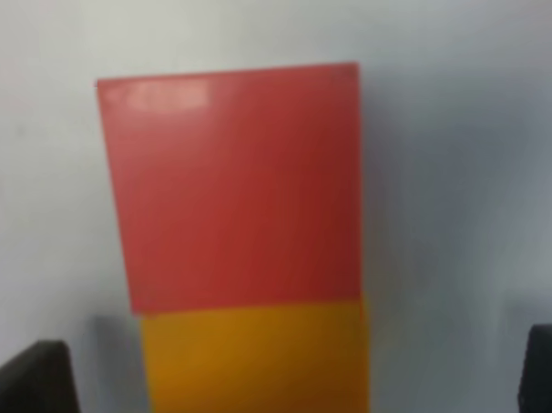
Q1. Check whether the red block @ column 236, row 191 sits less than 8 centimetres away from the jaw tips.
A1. Yes

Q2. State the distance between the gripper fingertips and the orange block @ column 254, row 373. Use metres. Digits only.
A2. 0.012

